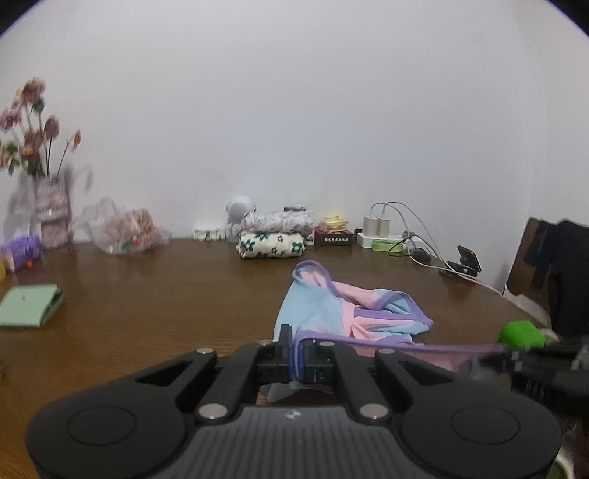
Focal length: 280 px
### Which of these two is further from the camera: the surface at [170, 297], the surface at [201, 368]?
The surface at [170, 297].

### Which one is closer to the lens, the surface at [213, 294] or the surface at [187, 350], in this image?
The surface at [187, 350].

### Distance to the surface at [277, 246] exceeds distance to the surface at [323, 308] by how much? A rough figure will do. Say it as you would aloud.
Twenty-two centimetres.

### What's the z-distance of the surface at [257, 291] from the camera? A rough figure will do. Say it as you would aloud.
Forty-seven centimetres.

